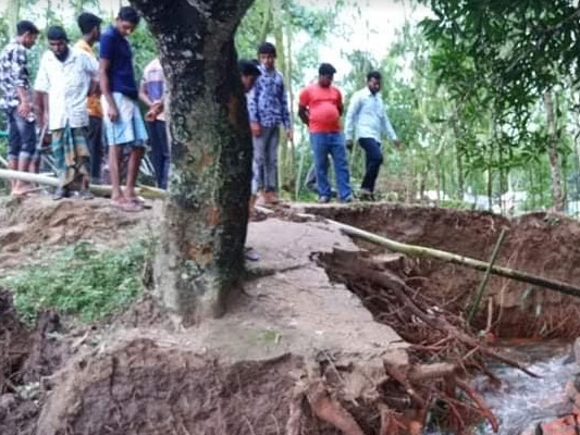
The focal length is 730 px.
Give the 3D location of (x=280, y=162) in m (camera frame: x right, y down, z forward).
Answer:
(-0.18, -1.03, 13.69)

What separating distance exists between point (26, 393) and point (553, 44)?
4.73m

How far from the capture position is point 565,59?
6.12 meters

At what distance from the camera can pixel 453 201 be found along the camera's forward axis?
39.2 feet

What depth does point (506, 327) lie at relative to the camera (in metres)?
9.54

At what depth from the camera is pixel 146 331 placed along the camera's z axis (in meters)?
4.31

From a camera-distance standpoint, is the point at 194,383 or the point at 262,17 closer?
the point at 194,383

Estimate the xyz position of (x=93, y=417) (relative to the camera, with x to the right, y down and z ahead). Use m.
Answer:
(-1.07, 1.08, 4.00)

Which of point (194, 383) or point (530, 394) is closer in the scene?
point (194, 383)

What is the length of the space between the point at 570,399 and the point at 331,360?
280 cm

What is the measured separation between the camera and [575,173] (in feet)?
82.0

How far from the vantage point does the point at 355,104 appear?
9.20m

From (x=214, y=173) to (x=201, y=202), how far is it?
0.19 metres

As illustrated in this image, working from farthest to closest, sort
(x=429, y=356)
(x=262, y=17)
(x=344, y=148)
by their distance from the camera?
(x=262, y=17)
(x=344, y=148)
(x=429, y=356)

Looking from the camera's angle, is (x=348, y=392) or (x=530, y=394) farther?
(x=530, y=394)

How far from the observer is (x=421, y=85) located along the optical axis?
19.8m

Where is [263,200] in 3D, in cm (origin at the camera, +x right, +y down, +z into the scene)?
(-28, -18, 777)

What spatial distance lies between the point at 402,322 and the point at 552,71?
2.98 m

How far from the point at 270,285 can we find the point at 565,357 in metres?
4.64

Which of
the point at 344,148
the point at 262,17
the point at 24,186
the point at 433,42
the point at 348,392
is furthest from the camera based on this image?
the point at 262,17

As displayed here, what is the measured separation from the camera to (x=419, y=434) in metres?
3.81

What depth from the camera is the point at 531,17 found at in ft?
18.6

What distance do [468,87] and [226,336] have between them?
10.3ft
